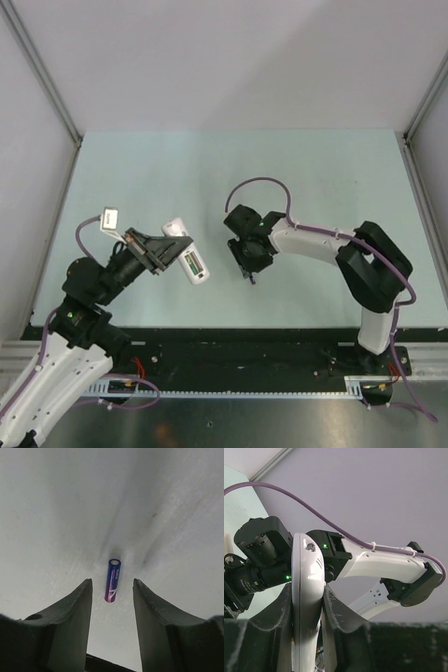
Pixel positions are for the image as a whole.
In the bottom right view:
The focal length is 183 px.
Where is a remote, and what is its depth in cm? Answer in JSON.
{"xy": [308, 574], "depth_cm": 10.2}
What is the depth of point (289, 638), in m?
0.108
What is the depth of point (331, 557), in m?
0.281
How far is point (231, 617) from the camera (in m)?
0.341
